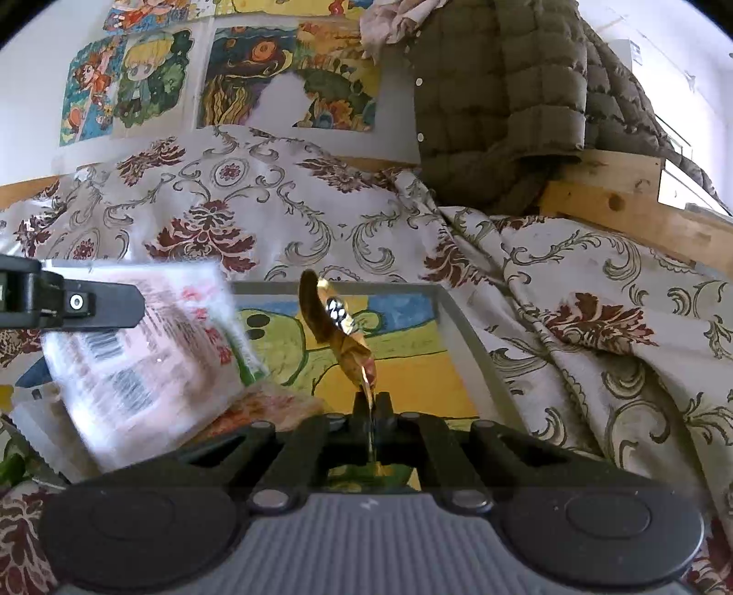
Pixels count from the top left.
The grey tray at pixel (463, 339) appears at a camera distance of 272 millimeters.
The z-distance from the camera to the gold foil wrapper at pixel (335, 325) is 122 millimeters.
For pixel (626, 127) versus pixel (241, 83), closer to the camera is pixel (626, 127).
Between pixel (360, 359) and pixel (373, 333), the one closer to the camera is pixel (360, 359).
The camera sees pixel (498, 442) at a depth of 76 millimeters.
From pixel (498, 442) to the grey tray at pixel (463, 339) it is 202 millimeters.
Pixel (535, 381) has a depth from the camera of 232 millimeters.
